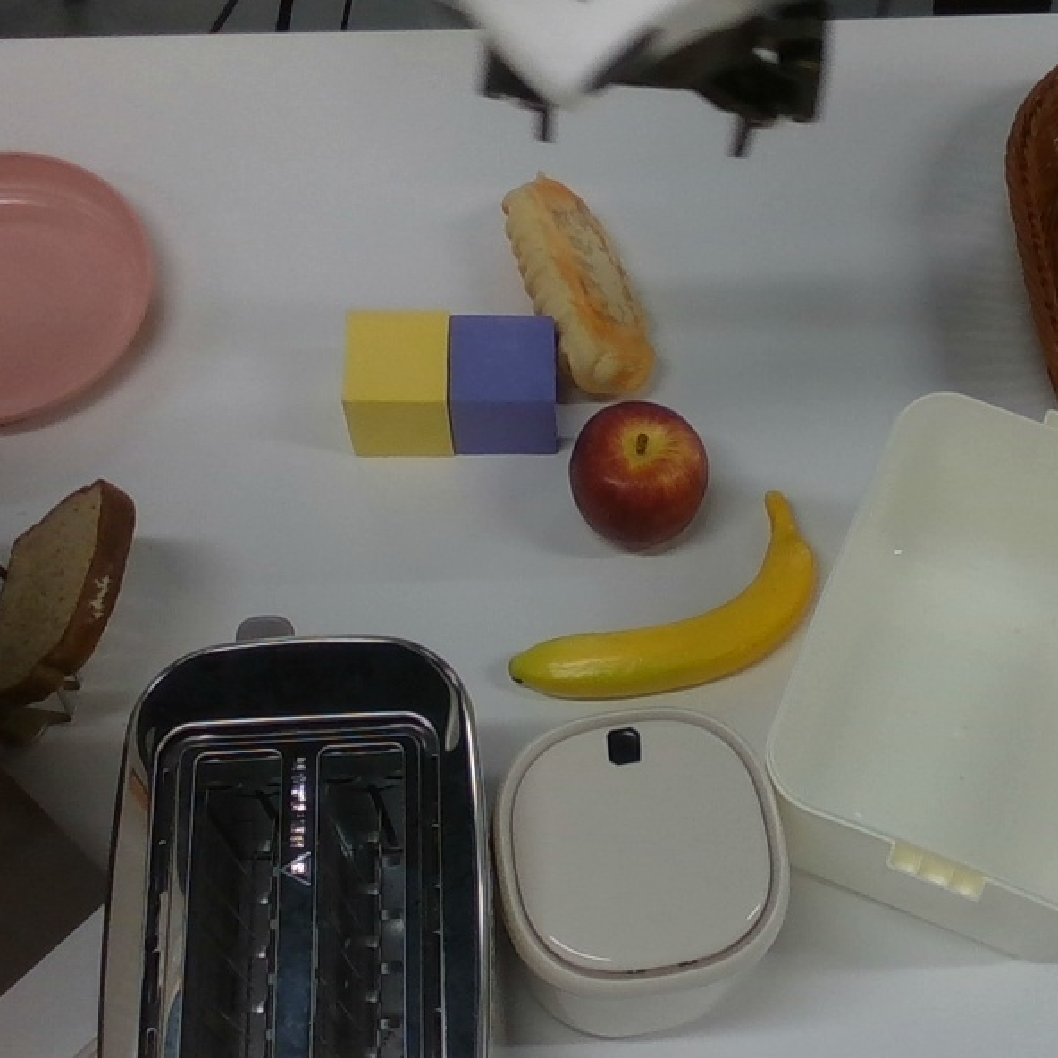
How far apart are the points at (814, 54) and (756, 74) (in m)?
0.06
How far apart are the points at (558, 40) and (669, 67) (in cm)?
8.6
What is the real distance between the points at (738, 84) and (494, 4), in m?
0.17
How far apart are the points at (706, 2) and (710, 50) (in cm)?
5.9
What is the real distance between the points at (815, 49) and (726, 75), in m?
0.05
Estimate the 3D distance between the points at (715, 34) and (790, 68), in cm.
7.4
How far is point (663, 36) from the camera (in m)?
0.57
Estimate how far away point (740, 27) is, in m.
0.62
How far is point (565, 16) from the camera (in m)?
0.55
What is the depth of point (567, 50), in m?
0.55
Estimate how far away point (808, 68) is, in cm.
66.9
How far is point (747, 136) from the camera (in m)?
0.74
